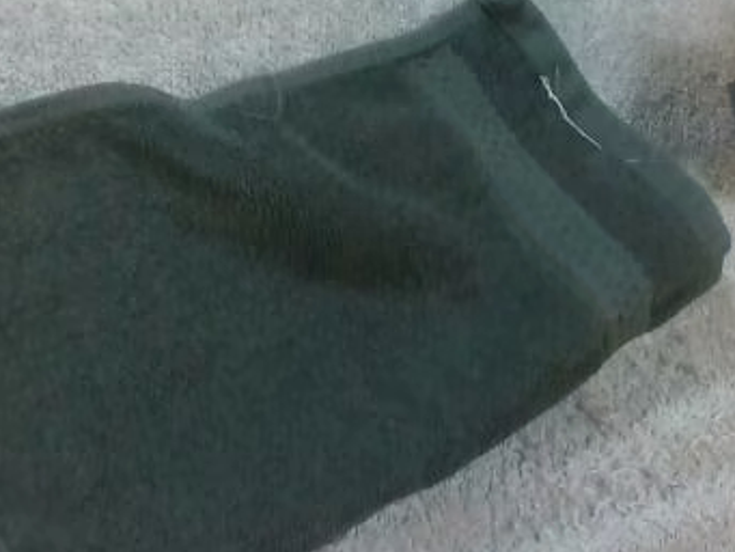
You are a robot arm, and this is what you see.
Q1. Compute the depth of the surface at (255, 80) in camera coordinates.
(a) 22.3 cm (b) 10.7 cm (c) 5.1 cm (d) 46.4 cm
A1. (d) 46.4 cm

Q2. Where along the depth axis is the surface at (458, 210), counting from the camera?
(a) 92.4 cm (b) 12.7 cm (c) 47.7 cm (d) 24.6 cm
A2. (c) 47.7 cm

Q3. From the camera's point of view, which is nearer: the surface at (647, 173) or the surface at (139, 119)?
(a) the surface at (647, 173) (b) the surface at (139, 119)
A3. (b) the surface at (139, 119)

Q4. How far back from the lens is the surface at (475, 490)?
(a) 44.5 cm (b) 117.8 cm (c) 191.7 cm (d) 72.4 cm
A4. (a) 44.5 cm

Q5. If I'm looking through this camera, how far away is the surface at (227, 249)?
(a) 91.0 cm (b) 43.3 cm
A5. (b) 43.3 cm

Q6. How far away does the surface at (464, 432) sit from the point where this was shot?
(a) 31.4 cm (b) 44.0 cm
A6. (b) 44.0 cm

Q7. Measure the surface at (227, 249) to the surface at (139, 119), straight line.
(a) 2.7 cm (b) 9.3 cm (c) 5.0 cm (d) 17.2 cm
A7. (c) 5.0 cm

